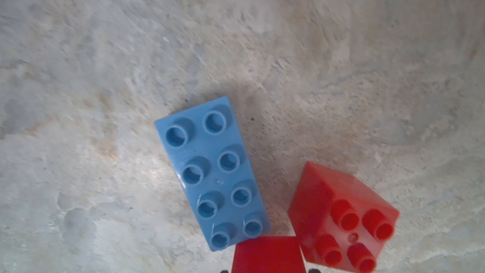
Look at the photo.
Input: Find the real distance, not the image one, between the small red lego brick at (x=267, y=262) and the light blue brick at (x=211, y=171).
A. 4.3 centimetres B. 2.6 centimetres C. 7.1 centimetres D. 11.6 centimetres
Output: A. 4.3 centimetres
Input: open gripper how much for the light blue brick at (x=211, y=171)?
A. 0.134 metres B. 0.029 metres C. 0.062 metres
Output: B. 0.029 metres
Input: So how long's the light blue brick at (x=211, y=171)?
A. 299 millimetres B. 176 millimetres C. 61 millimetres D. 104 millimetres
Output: C. 61 millimetres
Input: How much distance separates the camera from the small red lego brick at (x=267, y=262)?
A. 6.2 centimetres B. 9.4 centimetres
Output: B. 9.4 centimetres
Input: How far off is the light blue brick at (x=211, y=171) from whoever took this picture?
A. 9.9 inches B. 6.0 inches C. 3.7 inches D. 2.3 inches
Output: C. 3.7 inches
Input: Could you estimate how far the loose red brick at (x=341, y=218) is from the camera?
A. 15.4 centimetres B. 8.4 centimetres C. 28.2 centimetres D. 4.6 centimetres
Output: B. 8.4 centimetres
